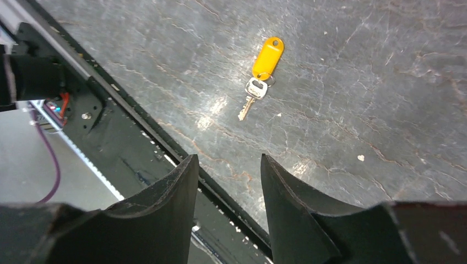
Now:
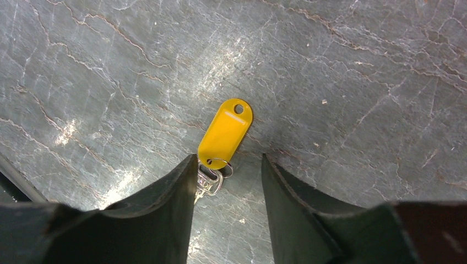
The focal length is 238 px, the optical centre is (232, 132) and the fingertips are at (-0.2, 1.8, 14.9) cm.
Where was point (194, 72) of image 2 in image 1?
[249, 25]
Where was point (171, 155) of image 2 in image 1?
[235, 78]
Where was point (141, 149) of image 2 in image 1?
[216, 77]
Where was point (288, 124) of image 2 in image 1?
[305, 48]
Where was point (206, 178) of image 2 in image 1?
[256, 89]
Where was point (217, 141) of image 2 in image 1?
[263, 63]
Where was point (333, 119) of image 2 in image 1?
[331, 42]
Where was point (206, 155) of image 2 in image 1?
[257, 72]
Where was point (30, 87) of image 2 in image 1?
[148, 47]
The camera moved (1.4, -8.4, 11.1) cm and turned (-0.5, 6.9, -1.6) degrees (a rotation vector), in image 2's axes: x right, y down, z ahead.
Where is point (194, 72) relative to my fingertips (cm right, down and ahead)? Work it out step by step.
In image 1: (249, 25)
Lens distortion: small
Without the rotation = (249, 25) rotated by (0.5, -6.9, 1.6) degrees = (223, 23)
Parallax in y = 23 - 72 = -49 px
Pixels from centre = 23 - 132 = -109 px
Depth = (focal length * move down - pixels from centre * move ahead) / parallax = (238 * (-8.4) - (-109) * 11.1) / (-49) = (-1999.2 - (-1209.9)) / (-49) = -789.3 / (-49) = 16.1 cm
Right of the camera = (x - centre x) * depth / focal length = (194 - 232) * 16.1 / 238 = -2.6 cm
Down from the camera = (y - centre y) * depth / focal length = (72 - 132) * 16.1 / 238 = -4.1 cm
From the fingertips = (right, down, depth) - fingertips = (-2.6, -4.1, 16.1) - (-0.2, 1.8, 14.9) = (-2.4, -5.9, 1.2) cm
Between the fingers? no
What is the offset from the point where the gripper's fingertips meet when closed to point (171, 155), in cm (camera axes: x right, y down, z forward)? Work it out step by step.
In image 1: (235, 78)
Lens distortion: small
Without the rotation = (235, 78) rotated by (0.5, -6.9, 1.6) degrees = (208, 75)
Parallax in y = 75 - 155 = -80 px
Pixels from centre = 75 - 132 = -57 px
Depth = (focal length * move down - pixels from centre * move ahead) / parallax = (238 * (-8.4) - (-57) * 11.1) / (-80) = (-1999.2 - (-632.7)) / (-80) = -1366.5 / (-80) = 17.1 cm
Right of the camera = (x - centre x) * depth / focal length = (171 - 232) * 17.1 / 238 = -4.4 cm
Down from the camera = (y - centre y) * depth / focal length = (155 - 132) * 17.1 / 238 = 1.7 cm
From the fingertips = (right, down, depth) - fingertips = (-4.4, 1.7, 17.1) - (-0.2, 1.8, 14.9) = (-4.2, -0.1, 2.2) cm
Between the fingers? maybe
